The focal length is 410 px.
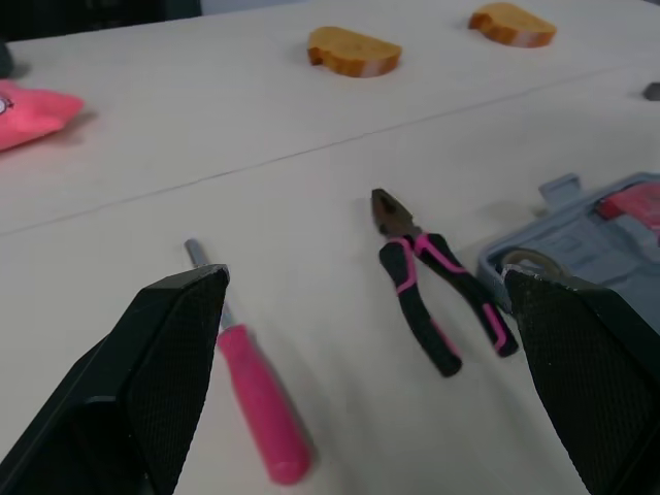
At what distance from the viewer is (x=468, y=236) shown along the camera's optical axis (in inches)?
11.93

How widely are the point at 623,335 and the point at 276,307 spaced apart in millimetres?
211

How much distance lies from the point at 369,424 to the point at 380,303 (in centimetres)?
7.7

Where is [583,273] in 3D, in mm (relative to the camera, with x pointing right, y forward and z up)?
(169, 264, -18)

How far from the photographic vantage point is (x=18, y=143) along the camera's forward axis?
37.3 cm

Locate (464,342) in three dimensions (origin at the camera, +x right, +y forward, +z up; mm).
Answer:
(81, 239, -57)

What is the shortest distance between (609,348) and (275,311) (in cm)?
20.8

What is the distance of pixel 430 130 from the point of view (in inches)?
16.50

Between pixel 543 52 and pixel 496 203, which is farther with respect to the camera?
pixel 543 52

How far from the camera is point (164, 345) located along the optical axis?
0.067 metres

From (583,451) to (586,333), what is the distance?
2.1 cm

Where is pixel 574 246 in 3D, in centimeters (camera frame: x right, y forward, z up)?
(17.7, 28.6, 0.0)

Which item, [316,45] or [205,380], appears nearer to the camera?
[205,380]

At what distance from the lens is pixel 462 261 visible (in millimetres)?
284

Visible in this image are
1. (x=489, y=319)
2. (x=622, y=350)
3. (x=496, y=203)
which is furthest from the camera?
(x=496, y=203)

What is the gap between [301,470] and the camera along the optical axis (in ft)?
0.603

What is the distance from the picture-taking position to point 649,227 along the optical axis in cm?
29.0

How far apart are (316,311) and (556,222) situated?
0.631ft

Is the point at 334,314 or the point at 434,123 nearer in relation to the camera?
the point at 334,314

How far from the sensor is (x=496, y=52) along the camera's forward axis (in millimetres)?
575

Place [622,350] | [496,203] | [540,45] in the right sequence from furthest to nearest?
[540,45]
[496,203]
[622,350]

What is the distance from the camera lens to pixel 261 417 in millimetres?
194
